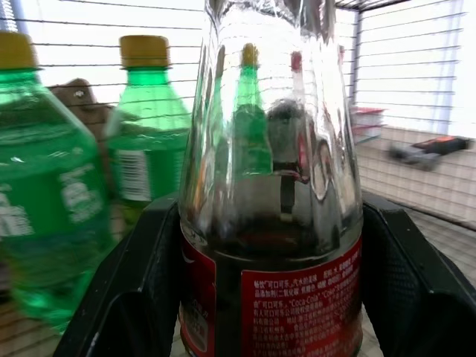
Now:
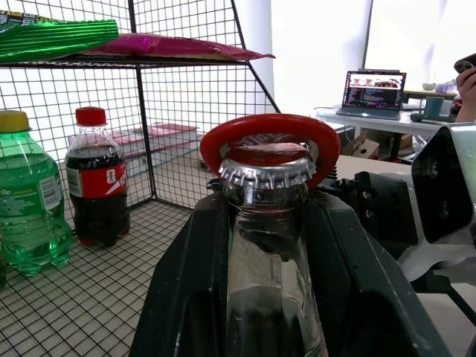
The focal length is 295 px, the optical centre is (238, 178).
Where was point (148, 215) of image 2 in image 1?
hidden
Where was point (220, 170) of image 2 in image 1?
moved
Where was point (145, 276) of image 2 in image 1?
hidden
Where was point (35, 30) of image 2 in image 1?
out of view
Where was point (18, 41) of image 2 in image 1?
out of view
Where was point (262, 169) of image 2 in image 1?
moved
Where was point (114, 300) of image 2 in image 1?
hidden
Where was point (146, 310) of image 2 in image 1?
on the gripper
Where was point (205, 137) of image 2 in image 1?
moved
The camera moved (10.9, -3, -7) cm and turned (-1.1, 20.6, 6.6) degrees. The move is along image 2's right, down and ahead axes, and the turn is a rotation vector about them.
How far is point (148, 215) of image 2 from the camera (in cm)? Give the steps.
Match in image 1: hidden, so can't triangulate
Depth by eye ≈ 42.5 cm
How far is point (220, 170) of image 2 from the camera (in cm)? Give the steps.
Match in image 1: it moved, so can't triangulate
Depth by eye ≈ 8.9 cm
